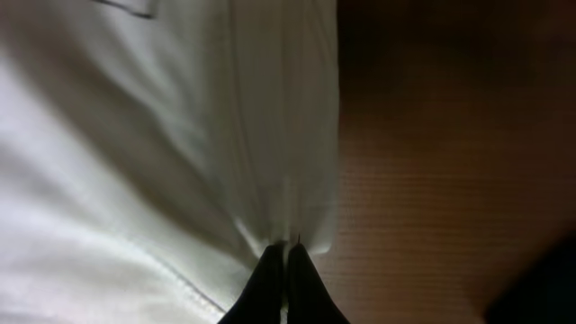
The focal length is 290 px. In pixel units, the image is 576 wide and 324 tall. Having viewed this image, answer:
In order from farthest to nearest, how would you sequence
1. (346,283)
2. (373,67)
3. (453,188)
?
(346,283), (453,188), (373,67)

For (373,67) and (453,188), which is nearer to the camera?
(373,67)

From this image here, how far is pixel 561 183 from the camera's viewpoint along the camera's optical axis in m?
0.140

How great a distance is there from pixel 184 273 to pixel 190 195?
47 millimetres

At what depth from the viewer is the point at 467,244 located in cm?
15.5

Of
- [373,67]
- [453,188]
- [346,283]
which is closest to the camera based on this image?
[373,67]

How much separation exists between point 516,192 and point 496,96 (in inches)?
2.04

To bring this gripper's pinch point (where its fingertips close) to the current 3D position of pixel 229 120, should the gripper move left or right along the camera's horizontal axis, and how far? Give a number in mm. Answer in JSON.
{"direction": "left", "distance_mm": 24}

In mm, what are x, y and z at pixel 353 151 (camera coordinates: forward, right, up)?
(135, 31, 4)

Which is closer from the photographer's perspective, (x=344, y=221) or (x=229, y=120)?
(x=229, y=120)

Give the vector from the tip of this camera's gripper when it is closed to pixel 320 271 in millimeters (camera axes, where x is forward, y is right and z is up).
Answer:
(68, 20, -27)

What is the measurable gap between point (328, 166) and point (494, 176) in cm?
8.1

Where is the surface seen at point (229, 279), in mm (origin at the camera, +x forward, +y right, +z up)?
(157, -30, -64)

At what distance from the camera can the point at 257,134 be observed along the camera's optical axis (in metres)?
0.129

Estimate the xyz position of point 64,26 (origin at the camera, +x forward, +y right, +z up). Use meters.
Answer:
(0.115, -0.088, 0.053)

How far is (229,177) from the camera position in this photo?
5.36 inches

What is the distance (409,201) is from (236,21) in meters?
0.114

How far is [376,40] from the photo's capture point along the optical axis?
4.59 inches

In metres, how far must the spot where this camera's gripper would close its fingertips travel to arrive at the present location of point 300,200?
0.048

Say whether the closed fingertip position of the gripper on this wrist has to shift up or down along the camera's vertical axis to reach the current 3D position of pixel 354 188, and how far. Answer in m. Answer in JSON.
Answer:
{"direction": "up", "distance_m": 0.021}

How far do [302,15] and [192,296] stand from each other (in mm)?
153

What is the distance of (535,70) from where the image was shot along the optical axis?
12.1 cm

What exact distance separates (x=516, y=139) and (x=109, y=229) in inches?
7.91

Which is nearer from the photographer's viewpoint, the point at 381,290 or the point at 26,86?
the point at 26,86

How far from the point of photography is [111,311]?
16.9cm

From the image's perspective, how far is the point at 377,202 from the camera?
0.145 m

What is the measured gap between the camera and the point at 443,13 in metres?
0.113
